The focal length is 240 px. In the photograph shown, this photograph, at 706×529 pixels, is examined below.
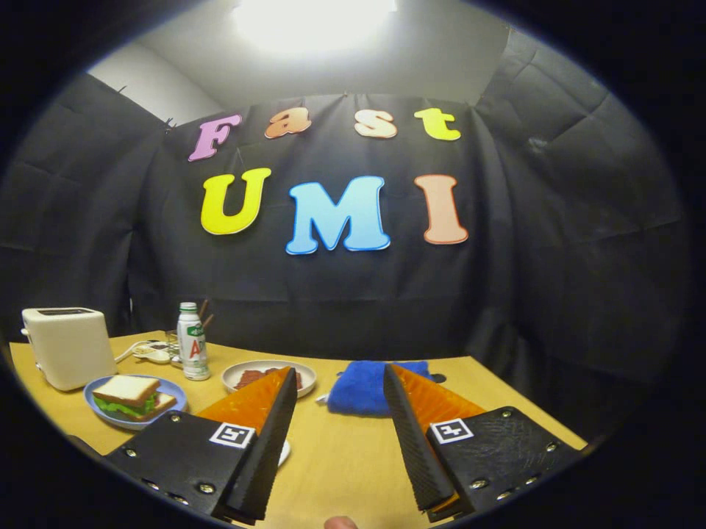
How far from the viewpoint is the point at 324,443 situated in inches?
9.92

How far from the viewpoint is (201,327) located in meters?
0.433

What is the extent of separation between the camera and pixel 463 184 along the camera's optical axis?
2.708ft

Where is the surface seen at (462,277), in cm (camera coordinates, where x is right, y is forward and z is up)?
(38.1, 77.8, -4.8)

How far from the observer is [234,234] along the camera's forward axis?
2.693 feet

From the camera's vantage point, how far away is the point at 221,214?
0.840m

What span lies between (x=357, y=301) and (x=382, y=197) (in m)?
0.425

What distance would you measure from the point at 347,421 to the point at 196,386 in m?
0.338

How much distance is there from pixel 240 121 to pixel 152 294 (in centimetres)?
106.9

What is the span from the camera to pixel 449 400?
9.1 centimetres

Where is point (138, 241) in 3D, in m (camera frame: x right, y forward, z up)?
(-1.027, 0.814, 0.146)

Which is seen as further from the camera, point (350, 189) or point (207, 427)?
point (350, 189)

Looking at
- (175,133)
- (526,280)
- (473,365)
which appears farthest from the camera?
(175,133)

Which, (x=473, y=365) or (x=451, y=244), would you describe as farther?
(x=451, y=244)

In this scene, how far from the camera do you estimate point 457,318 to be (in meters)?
0.759

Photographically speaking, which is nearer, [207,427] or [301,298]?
[207,427]

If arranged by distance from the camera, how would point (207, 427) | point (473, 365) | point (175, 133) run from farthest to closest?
point (175, 133)
point (473, 365)
point (207, 427)

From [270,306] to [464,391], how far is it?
2.160ft

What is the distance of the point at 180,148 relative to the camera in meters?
0.913

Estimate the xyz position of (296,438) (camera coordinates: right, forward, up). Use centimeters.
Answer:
(-7.9, 25.8, -29.7)

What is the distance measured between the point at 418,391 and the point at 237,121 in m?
1.399

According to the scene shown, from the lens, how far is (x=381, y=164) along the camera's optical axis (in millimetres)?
848

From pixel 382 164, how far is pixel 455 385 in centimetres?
86.0
